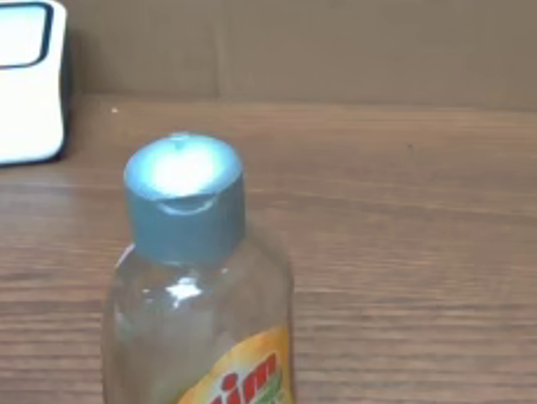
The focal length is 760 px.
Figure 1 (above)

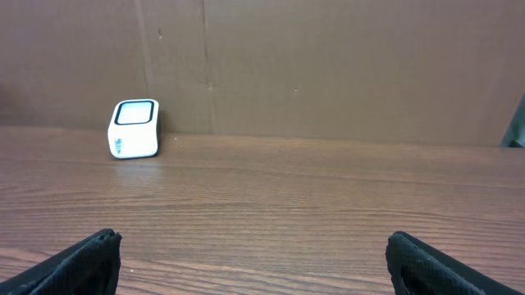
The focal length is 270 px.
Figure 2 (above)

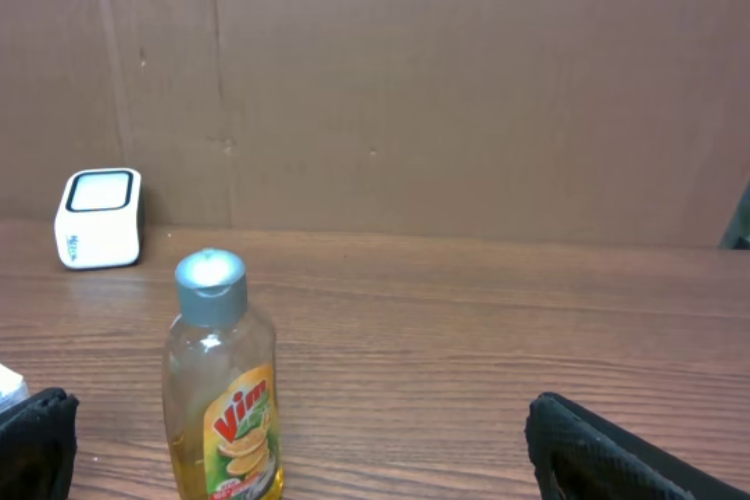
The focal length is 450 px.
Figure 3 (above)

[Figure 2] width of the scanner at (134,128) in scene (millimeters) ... 95
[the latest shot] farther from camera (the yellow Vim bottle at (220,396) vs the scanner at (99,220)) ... scanner
